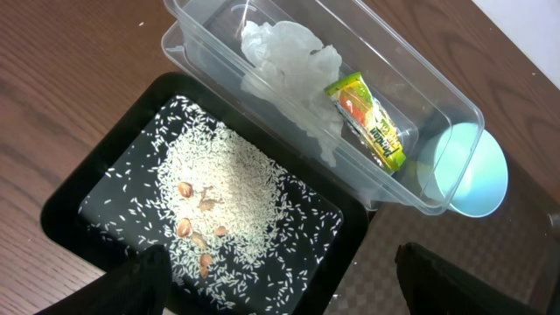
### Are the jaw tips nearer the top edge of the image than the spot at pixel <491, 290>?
Yes.

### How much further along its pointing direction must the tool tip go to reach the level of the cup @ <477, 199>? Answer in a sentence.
Ignoring sideways offset, the cup @ <477, 199> is ahead of the fingertips along the approach axis by 24 cm.

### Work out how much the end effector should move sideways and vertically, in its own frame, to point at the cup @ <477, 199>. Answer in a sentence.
To center the cup @ <477, 199> on the tool axis, the gripper moves 26 cm right and 14 cm down.

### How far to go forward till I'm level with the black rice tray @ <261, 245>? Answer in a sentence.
Looking down the gripper's axis, the fingertips are behind the black rice tray @ <261, 245> by 17 cm.

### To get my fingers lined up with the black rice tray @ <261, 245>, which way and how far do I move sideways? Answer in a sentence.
With respect to the gripper tips, the lateral displacement of the black rice tray @ <261, 245> is 2 cm left.

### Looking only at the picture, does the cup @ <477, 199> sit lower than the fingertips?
No.

